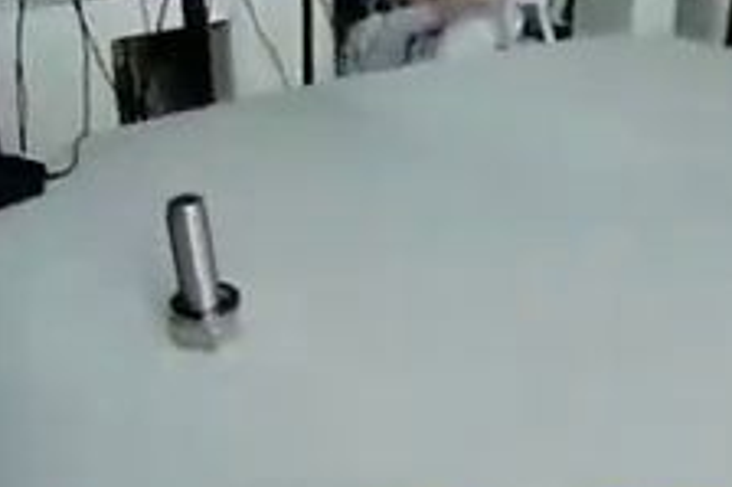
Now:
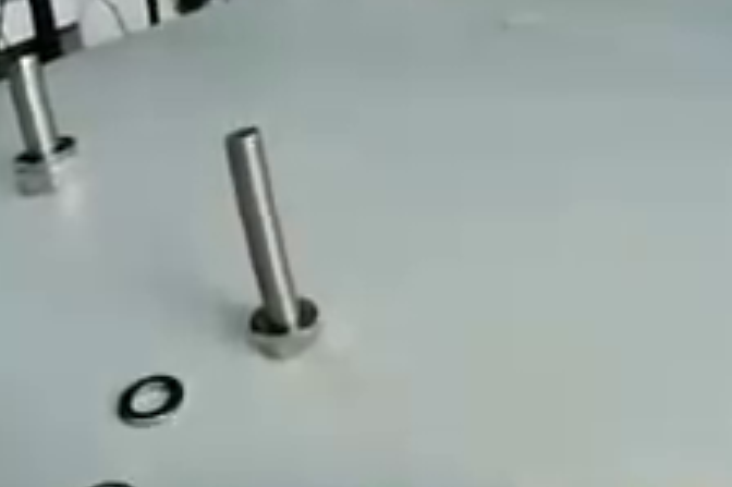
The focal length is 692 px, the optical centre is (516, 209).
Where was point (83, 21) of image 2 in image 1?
[233, 24]
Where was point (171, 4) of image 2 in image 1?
[326, 17]
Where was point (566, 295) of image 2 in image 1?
out of view
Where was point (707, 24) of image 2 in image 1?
out of view
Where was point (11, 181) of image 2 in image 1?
[158, 308]
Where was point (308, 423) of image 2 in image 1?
out of view
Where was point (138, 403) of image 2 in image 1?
out of view
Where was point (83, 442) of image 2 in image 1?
out of view
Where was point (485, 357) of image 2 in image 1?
out of view
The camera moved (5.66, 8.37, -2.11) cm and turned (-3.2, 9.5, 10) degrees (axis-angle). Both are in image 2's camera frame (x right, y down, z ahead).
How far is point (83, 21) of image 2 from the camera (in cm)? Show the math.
In image 1: (233, 24)
Lens distortion: too large to triangulate
Depth by eye ≈ 181.5 cm
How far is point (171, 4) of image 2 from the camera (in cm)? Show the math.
In image 1: (326, 17)
Lens distortion: too large to triangulate
Depth by eye ≈ 201.0 cm
